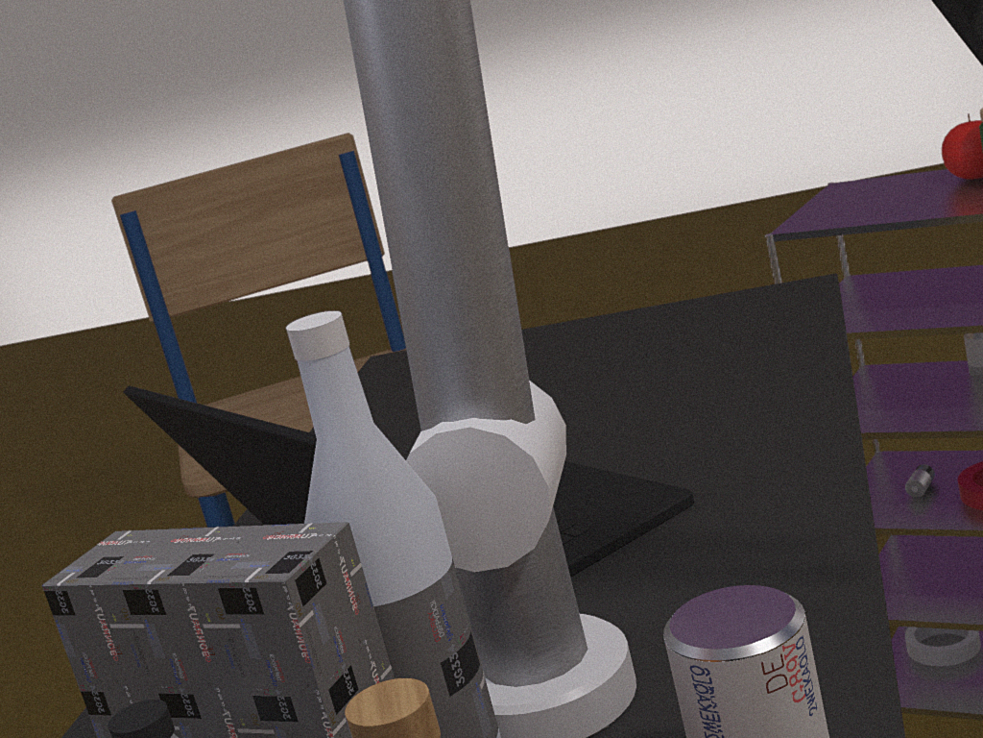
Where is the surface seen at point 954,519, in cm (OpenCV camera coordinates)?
(59.2, 19.2, 184.0)

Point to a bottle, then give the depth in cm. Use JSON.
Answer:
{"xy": [390, 533], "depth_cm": 76.1}

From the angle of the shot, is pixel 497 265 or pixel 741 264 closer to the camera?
pixel 497 265

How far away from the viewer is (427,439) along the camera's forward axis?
2.706 feet

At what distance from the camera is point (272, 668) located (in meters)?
0.72

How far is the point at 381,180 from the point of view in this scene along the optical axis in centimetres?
80.7

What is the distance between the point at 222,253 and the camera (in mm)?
2457

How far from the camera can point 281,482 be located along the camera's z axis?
110.7 centimetres

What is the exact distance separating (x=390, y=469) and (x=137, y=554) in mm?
143

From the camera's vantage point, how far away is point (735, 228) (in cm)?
479.1

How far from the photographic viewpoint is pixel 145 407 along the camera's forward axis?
119.8 cm

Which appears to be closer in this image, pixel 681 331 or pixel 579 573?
pixel 579 573

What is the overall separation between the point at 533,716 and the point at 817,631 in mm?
202

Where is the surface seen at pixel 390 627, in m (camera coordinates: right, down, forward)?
(-0.054, 0.139, 0.773)

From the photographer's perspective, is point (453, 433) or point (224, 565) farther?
point (453, 433)

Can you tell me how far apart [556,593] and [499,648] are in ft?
0.16

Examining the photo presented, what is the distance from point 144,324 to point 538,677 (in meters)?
4.94

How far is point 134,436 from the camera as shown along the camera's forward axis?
4.14 meters
